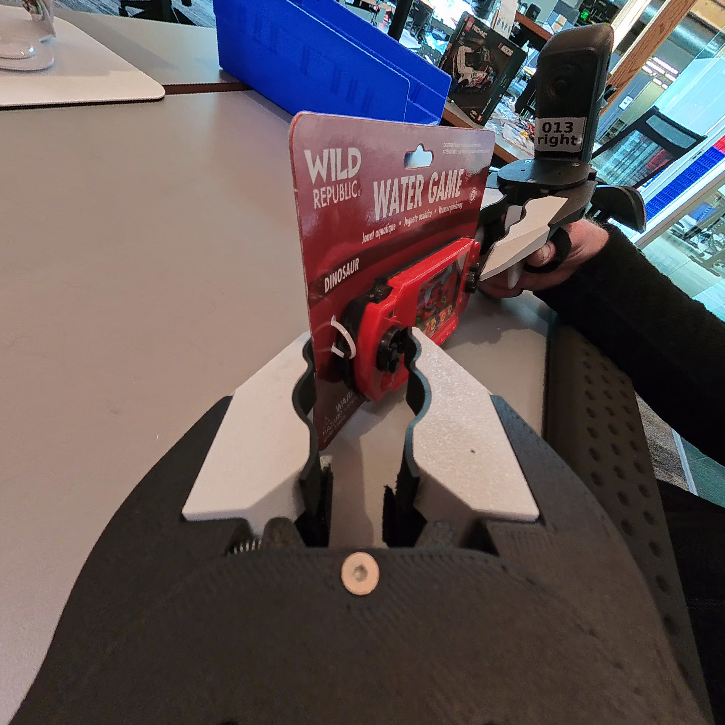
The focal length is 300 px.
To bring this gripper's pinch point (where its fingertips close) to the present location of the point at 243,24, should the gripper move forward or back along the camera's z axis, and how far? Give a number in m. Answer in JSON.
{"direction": "forward", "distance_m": 0.227}

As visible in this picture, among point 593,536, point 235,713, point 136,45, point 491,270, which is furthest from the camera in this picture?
point 136,45

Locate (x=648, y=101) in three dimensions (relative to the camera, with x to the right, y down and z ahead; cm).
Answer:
(424.2, -387.8, 451.1)

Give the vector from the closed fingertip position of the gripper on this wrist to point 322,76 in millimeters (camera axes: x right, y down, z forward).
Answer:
(-50, -341, 227)

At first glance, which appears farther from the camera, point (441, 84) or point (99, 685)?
point (441, 84)

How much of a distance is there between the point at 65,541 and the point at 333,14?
733 mm

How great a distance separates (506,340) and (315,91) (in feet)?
1.306

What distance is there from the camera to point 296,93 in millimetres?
407

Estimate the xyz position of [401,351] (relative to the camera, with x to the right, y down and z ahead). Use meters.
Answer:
(0.018, -0.005, 0.140)

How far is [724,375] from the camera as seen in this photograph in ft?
0.972

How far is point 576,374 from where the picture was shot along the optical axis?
0.292m

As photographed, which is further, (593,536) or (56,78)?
(56,78)

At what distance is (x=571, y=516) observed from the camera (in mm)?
61

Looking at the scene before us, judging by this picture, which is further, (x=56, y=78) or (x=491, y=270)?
(x=56, y=78)

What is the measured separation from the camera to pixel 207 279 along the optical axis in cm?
21.5

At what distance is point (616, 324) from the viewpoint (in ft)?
1.051

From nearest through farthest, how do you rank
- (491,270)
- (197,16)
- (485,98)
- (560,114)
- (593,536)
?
1. (593,536)
2. (491,270)
3. (560,114)
4. (485,98)
5. (197,16)

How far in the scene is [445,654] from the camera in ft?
0.135

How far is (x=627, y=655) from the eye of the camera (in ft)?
0.144

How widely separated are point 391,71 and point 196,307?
1.163 ft

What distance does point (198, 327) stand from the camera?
193mm

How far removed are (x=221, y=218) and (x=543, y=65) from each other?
0.894 feet

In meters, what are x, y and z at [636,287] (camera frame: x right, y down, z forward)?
(0.278, -0.076, 0.308)

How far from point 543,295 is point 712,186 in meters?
4.221

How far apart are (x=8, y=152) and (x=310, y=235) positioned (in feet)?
0.911

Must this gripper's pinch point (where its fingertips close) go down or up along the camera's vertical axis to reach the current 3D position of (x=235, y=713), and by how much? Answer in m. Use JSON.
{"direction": "down", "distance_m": 0.058}

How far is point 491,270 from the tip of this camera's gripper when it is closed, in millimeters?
122
